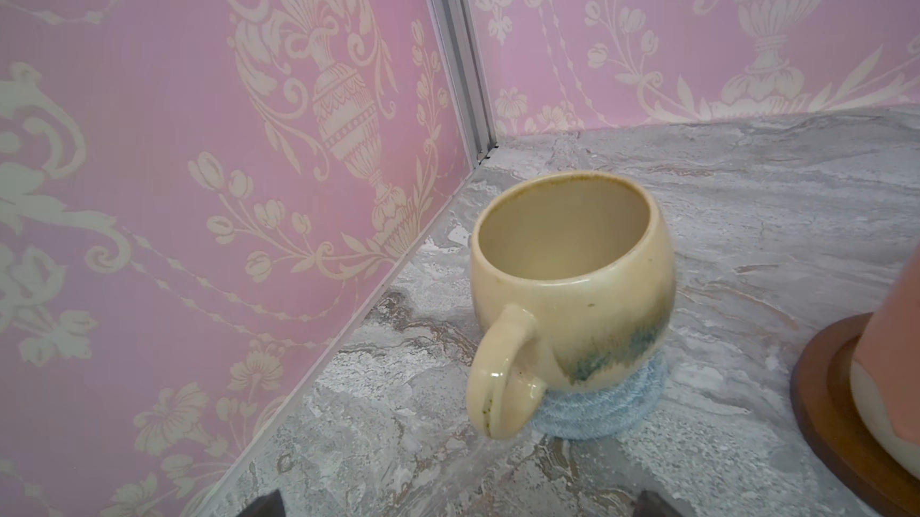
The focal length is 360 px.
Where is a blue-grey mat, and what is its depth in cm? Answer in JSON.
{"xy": [603, 414], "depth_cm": 19.5}
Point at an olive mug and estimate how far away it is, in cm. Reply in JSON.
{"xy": [569, 280], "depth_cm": 14.3}
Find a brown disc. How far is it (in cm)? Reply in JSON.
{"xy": [848, 435], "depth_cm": 15.5}
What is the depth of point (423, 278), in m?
0.333
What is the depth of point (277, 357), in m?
0.336
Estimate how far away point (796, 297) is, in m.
0.215
